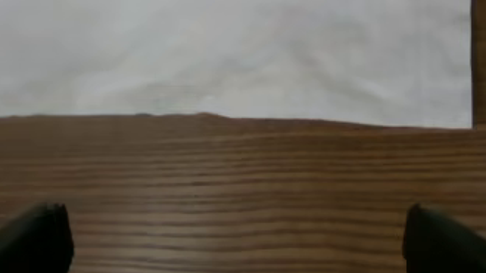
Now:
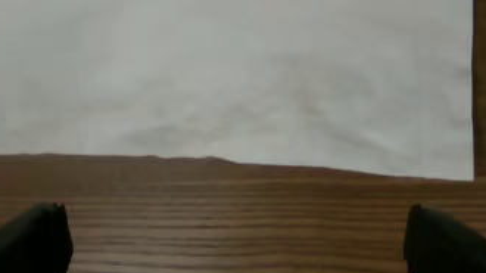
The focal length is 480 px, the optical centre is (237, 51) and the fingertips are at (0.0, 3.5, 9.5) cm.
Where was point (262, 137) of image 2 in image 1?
[258, 91]
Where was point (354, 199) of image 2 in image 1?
[351, 151]
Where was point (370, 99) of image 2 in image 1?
[367, 49]
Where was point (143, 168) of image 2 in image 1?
[135, 127]
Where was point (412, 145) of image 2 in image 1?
[411, 94]
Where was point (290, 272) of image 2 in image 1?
[287, 226]
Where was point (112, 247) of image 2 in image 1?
[108, 207]
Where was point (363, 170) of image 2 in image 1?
[360, 121]
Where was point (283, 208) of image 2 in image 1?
[278, 162]
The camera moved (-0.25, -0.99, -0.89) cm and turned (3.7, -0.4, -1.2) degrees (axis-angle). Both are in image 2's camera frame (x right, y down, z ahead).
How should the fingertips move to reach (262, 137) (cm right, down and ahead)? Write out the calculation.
Same point in image 1: (258, 91)
Lens distortion: small
Corrected for the turn = (258, 91) rotated by (-3.7, 0.4, 1.2) degrees = (260, 123)
Parallax in y = 123 − 137 = -14 px
Pixels from centre = 123 − 51 = 72 px
Depth = (focal length × move down − pixels from centre × move ahead) ÷ parallax = (480 × (-0.99) − 72 × (-0.89)) ÷ (-14) = (-475.2 − (-64.08)) ÷ (-14) = -411.12 ÷ (-14) = 29.4 cm
Right of the camera = (x − centre x) × depth ÷ focal length = (262 − 237) × 29.4 ÷ 480 = 1.5 cm
Down from the camera = (y − centre y) × depth ÷ focal length = (137 − 51) × 29.4 ÷ 480 = 5.3 cm
Offset = (right, down, depth) − fingertips = (1.5, 5.3, 29.4) − (0.0, 3.5, 9.5) = (1.5, 1.8, 19.9) cm
Between the fingers? no
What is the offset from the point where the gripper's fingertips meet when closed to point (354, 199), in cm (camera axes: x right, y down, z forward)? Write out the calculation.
Same point in image 1: (351, 151)
Lens distortion: small
Corrected for the turn = (351, 151) rotated by (-3.7, 0.4, 1.2) degrees = (354, 186)
Parallax in y = 186 − 199 = -13 px
Pixels from centre = 186 − 51 = 135 px
Depth = (focal length × move down − pixels from centre × move ahead) ÷ parallax = (480 × (-0.99) − 135 × (-0.89)) ÷ (-13) = (-475.2 − (-120.15)) ÷ (-13) = -355.05 ÷ (-13) = 27.3 cm
Right of the camera = (x − centre x) × depth ÷ focal length = (354 − 237) × 27.3 ÷ 480 = 6.7 cm
Down from the camera = (y − centre y) × depth ÷ focal length = (199 − 51) × 27.3 ÷ 480 = 8.4 cm
Offset = (right, down, depth) − fingertips = (6.7, 8.4, 27.3) − (0.0, 3.5, 9.5) = (6.7, 4.9, 17.8) cm
Between the fingers? no
